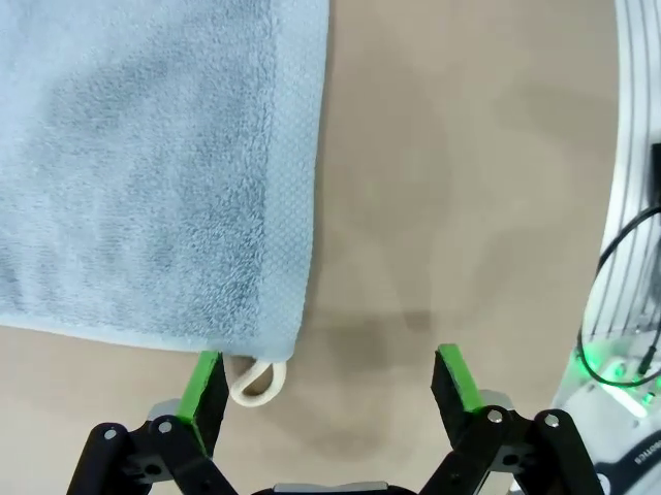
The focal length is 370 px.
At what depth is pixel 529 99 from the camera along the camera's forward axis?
0.128m

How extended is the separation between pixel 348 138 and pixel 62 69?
0.122 m

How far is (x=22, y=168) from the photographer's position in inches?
4.78

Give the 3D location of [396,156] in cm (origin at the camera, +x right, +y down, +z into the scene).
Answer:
(2.5, -3.6, 13.3)

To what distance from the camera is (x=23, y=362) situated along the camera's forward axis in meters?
0.151

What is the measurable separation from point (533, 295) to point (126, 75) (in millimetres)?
196

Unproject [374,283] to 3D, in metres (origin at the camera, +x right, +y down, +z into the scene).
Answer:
(0.018, 0.012, 0.148)

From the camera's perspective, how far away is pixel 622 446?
256mm

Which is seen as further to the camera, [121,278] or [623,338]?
[623,338]

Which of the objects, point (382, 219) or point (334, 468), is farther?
point (334, 468)

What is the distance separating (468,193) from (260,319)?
9.7 cm

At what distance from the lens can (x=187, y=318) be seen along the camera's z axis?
0.483 ft

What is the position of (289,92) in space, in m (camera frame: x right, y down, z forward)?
(-0.014, -0.057, 0.123)

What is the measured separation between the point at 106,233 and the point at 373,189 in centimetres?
10.8

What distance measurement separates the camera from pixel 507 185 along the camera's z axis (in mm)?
139

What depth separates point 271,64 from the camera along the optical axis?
0.393 feet

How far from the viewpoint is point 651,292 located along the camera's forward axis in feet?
1.076

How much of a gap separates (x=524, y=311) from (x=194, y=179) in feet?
0.503

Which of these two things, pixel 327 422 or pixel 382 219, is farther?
pixel 327 422

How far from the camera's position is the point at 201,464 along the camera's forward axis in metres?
0.079

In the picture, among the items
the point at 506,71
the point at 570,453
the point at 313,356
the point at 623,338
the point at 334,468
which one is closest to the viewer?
the point at 570,453

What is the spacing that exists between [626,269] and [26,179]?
19.49 inches

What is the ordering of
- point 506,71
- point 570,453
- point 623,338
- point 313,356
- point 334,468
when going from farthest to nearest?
point 623,338, point 334,468, point 313,356, point 506,71, point 570,453
